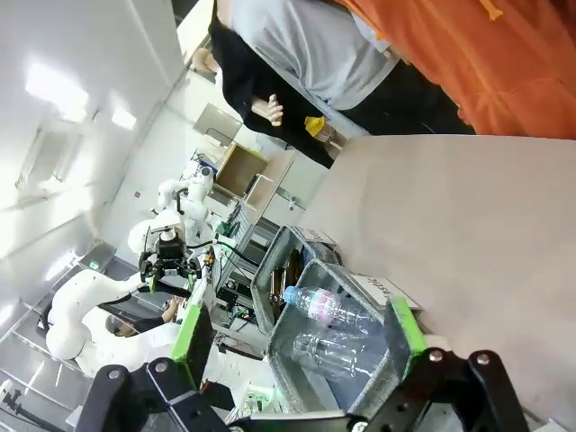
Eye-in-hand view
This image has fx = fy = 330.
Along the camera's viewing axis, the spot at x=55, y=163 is 2.54 m out.
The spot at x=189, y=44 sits 4.71 m from the camera.
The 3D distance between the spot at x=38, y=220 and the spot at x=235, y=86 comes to 2.95 m.
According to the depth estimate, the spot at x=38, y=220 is 2.66 m from the camera.
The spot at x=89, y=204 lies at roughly 4.11 m from the camera.
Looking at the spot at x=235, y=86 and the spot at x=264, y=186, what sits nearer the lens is the spot at x=235, y=86.
